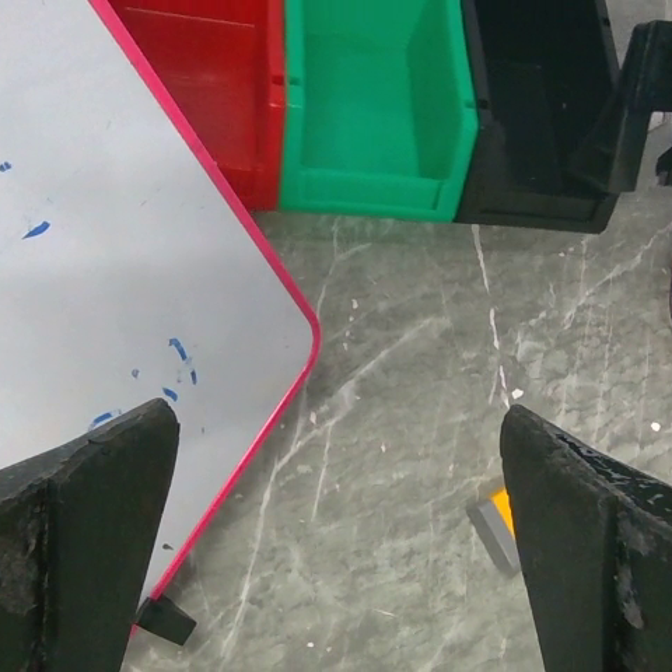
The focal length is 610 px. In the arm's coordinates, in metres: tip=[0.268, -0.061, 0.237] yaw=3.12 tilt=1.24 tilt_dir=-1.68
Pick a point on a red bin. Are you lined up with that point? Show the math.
Red bin: at (207, 41)
Going straight down, the gripper lands at: (249, 494)
Offset right in the image ≈ -0.056 m
Offset up in the image ≈ 0.319 m
Image right, in the arm's axes = (cos(yaw), sin(yaw)) = (cos(3.12), sin(3.12)) = (-1.000, 0.022)
Image up, in the arm's axes = (-sin(yaw), cos(yaw)) = (-0.022, -1.000)
Move = offset right * image right + offset up * image up = -0.056 * (-1.000, 0.022) + 0.319 * (-0.022, -1.000) = (0.049, -0.320) m
Goal = tip + move = (0.268, -0.061) + (0.049, -0.320) = (0.317, -0.381) m
Length of the move = sqrt(0.049^2 + (-0.320)^2) = 0.324 m
Lined up (within 0.02 m)? 0.324 >= 0.02, so no
